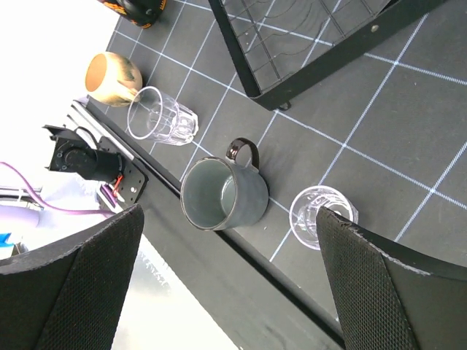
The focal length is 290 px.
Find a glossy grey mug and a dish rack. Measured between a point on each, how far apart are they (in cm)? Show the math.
Glossy grey mug: at (224, 192), depth ~ 43.7 cm
Dish rack: at (287, 44), depth ~ 40.8 cm
Gap across the image ~ 23.4 cm
Depth gap = 43.7 - 40.8 = 2.9 cm
Distance = sqrt(gap across the image**2 + depth gap**2) = sqrt(23.4**2 + 2.9**2) = 23.6 cm
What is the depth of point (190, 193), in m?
0.379
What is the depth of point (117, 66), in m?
0.532
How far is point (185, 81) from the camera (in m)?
0.523
